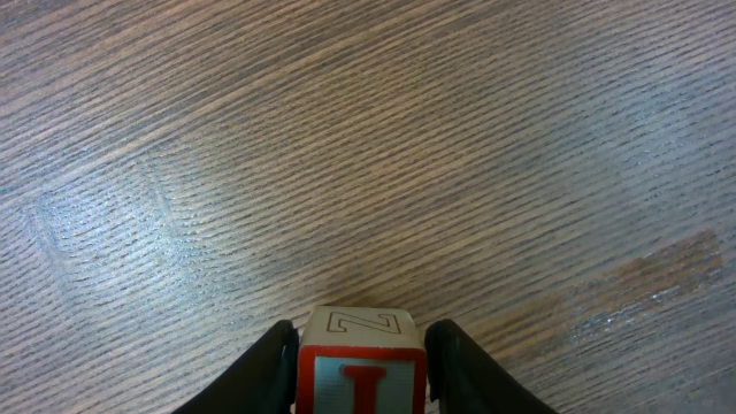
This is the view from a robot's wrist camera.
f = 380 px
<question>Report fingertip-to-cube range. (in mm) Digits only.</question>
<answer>14</answer>
